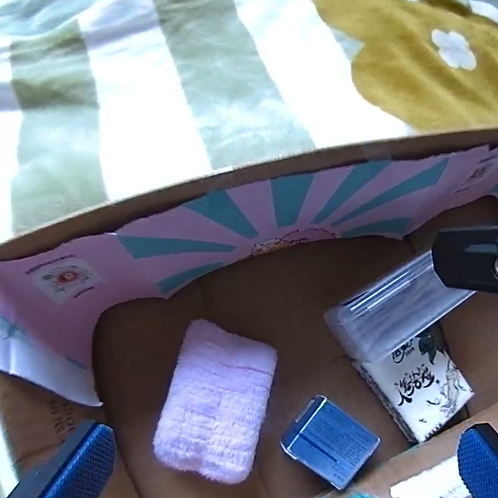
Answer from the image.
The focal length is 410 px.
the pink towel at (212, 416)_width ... 5 cm
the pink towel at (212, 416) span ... 7 cm
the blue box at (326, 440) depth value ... 20 cm
